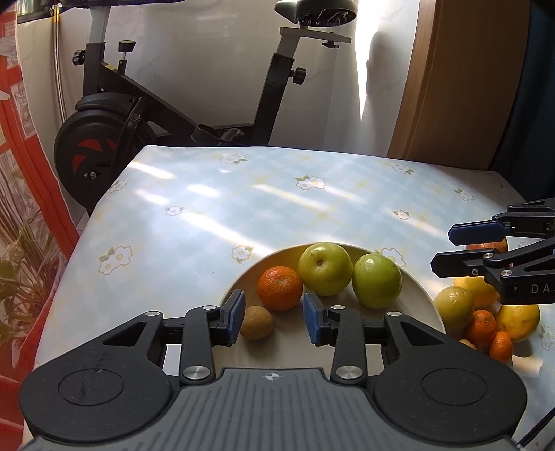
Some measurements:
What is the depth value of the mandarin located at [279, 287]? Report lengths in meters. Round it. 0.20 meters
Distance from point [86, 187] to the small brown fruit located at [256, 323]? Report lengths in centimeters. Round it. 94 centimeters
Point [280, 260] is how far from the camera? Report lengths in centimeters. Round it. 23 centimeters
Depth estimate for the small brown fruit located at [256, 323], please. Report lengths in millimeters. 189 millimeters
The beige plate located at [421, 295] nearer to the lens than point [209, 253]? yep
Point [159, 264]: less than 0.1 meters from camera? nope
